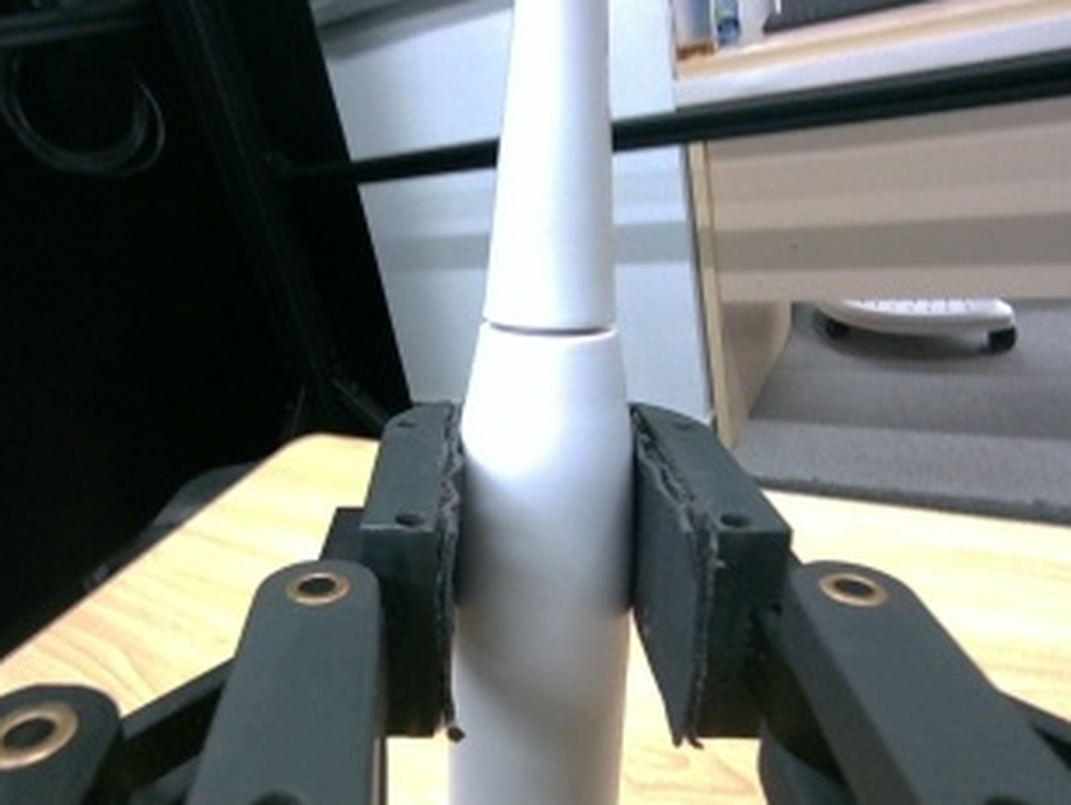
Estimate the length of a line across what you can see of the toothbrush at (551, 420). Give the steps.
Physical span ≈ 2.0 cm
Edges: (462, 418), (627, 422)
Span in the image = √((627 - 462)² + (422 - 418)²) = 165 px
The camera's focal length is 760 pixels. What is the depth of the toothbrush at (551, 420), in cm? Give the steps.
Depth = focal length × physical span / span in the image = 760 × 2.0 / 165 = 9.2 cm
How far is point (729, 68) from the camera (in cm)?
116.4
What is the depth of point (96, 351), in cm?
125.3
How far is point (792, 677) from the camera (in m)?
0.069
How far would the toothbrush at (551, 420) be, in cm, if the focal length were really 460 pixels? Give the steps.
Depth = focal length × physical span / span in the image = 460 × 2.0 / 165 = 5.6 cm
